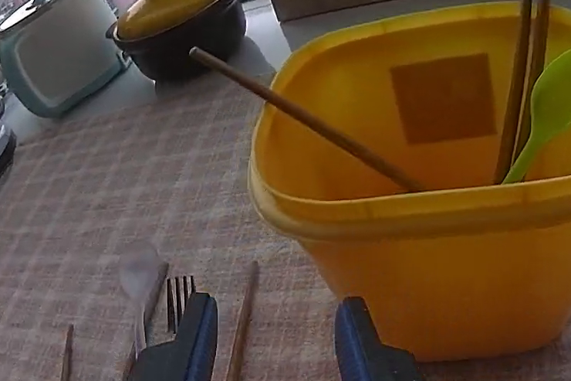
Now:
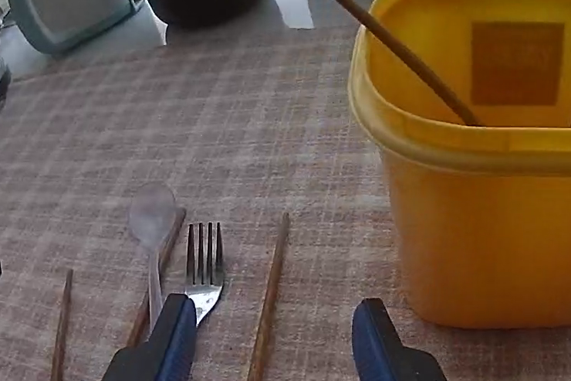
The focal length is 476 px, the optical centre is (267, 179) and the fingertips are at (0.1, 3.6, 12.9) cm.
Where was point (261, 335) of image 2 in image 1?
[231, 377]
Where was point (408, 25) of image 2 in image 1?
[324, 83]
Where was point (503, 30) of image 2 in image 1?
[424, 70]
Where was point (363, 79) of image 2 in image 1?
[257, 166]
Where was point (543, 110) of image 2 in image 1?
[481, 140]
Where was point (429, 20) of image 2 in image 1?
[344, 74]
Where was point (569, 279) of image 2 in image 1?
[512, 310]
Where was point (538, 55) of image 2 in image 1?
[467, 87]
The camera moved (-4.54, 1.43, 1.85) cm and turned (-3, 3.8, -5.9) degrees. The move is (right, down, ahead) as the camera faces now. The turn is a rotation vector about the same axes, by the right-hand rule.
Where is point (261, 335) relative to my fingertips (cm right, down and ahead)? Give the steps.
In image 1: (231, 377)
Lens distortion: large, but it mostly cancels out here
Without the rotation = (231, 377) rotated by (3, -3.8, 5.9) degrees = (181, 344)
Shift in x = 181 - 261 = -80 px
Pixels from centre = 181 - 267 = -86 px
Depth = (focal length * move right - pixels from centre * move ahead) / shift = (476 * (-4.54) - (-86) * 1.85) / (-80) = (-2161.04 - (-159.1)) / (-80) = -2001.94 / (-80) = 25.0 cm
Right of the camera ≈ -0.4 cm
Down from the camera ≈ 8.5 cm
From the fingertips = (right, down, depth) - fingertips = (-0.4, 8.5, 25.0) - (0.1, 3.6, 12.9) = (-0.5, 4.9, 12.1) cm
Between the fingers? no
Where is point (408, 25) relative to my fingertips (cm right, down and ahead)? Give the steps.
In image 1: (324, 83)
Lens distortion: too large to triangulate
Depth by eye ≈ 19.6 cm
Right of the camera ≈ 6.2 cm
Down from the camera ≈ -6.8 cm
From the fingertips = (right, down, depth) - fingertips = (6.2, -6.8, 19.6) - (0.1, 3.6, 12.9) = (6.1, -10.4, 6.7) cm
Between the fingers? no
